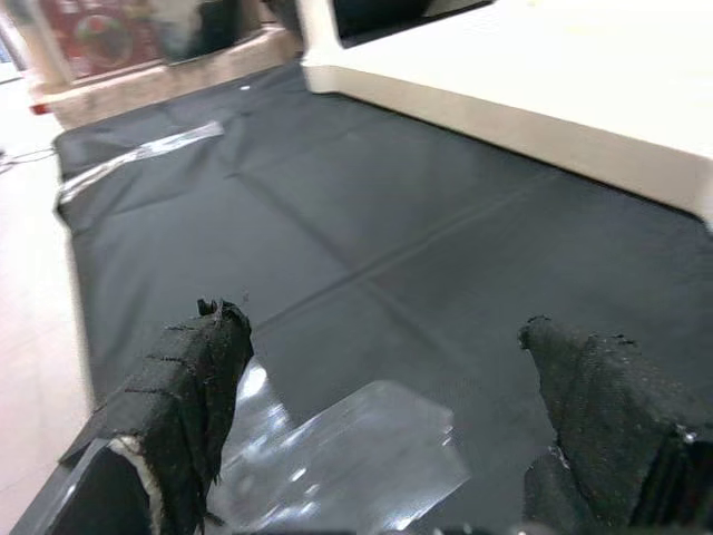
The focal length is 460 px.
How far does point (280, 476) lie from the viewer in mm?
165

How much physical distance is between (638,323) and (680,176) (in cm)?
11.7

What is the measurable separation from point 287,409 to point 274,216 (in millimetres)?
162

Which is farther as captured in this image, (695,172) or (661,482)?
(695,172)

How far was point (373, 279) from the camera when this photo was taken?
246 millimetres

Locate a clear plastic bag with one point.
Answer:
[357, 447]

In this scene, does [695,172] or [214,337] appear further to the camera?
[695,172]

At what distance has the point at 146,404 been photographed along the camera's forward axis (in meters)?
0.07

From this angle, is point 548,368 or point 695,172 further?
point 695,172

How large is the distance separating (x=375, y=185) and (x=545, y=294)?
0.517ft

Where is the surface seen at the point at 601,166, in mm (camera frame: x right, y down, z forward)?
(155, -64, 294)

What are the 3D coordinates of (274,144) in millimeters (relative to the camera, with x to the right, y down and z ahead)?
(-81, -113, 430)

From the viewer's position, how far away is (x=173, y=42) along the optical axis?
0.89 m

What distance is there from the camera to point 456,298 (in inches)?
8.80

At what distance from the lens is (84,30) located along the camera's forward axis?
0.83 metres

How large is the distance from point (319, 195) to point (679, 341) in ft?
0.76

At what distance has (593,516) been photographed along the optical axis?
0.247 ft

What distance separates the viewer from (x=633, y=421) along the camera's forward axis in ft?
0.21
